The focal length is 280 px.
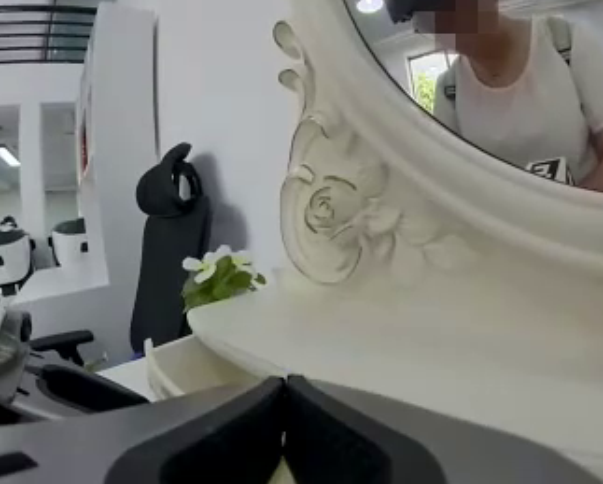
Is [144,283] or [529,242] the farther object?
[144,283]

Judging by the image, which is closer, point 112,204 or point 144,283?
point 144,283

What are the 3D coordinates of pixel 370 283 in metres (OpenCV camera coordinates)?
(0.066, 0.040, 0.266)

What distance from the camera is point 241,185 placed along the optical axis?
22.77 inches

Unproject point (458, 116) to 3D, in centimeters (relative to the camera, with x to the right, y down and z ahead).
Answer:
(12.6, -10.0, 19.9)

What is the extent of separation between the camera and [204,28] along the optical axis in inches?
25.07

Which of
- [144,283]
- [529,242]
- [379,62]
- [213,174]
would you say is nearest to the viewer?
[529,242]

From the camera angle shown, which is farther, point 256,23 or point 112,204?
point 112,204

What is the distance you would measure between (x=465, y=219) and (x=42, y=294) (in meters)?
1.196

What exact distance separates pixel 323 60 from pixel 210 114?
497 mm

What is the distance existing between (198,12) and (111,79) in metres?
0.481

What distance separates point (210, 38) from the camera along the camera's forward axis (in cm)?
61.8

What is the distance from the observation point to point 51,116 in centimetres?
224.8

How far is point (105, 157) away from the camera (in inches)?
34.41

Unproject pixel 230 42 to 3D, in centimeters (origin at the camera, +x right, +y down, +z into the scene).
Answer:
(-15.9, -45.4, 54.8)

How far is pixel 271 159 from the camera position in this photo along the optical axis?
0.497 meters

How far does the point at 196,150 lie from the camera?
2.383ft

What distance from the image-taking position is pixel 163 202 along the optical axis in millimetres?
644

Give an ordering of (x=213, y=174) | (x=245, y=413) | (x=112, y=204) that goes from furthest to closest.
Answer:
(x=112, y=204)
(x=213, y=174)
(x=245, y=413)

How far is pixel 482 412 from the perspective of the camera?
116 mm

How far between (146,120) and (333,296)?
42.15 inches

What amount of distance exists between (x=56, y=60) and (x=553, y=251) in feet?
13.333

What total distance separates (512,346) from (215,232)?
0.648 m
